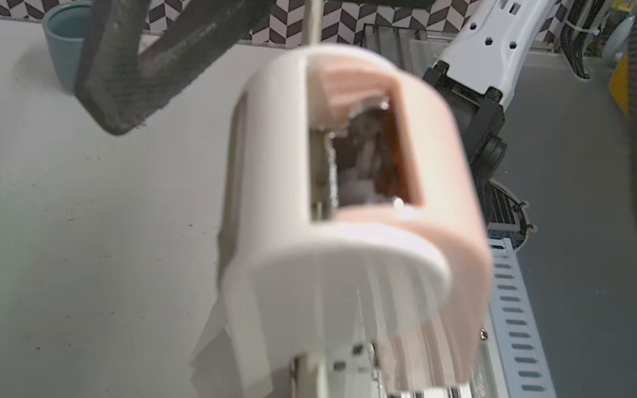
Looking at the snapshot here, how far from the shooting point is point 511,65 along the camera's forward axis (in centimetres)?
39.7

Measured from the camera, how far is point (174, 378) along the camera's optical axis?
0.39 metres

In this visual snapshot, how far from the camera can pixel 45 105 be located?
52.9 centimetres

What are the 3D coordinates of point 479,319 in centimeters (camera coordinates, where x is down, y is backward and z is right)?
(1.7, -8.1, 2.4)

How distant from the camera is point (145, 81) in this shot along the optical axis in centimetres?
11.4

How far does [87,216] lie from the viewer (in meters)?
0.46

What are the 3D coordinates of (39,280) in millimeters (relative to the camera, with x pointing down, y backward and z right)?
(63, -419, -231)

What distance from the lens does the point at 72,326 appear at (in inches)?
15.84

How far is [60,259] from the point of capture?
433 mm

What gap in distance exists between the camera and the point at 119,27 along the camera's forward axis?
101mm

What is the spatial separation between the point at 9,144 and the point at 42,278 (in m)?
0.16

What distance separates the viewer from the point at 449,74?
40.5cm

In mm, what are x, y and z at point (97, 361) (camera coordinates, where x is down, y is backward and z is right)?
(114, -391, -167)
